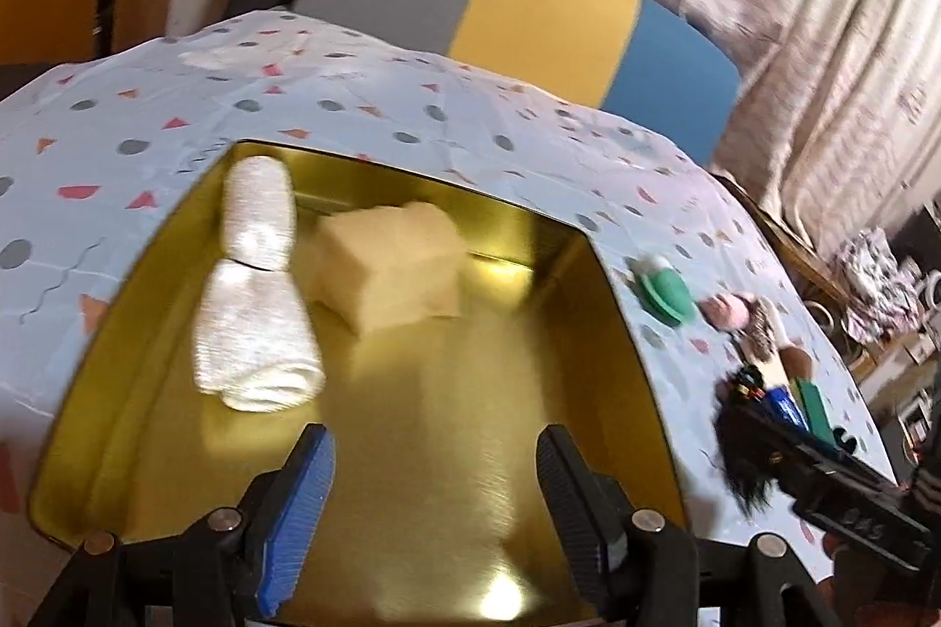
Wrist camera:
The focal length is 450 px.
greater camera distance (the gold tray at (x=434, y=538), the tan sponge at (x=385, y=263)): tan sponge
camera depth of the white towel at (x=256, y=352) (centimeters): 19
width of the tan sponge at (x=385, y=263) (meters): 0.09
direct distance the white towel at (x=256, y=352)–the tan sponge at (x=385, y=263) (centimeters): 8
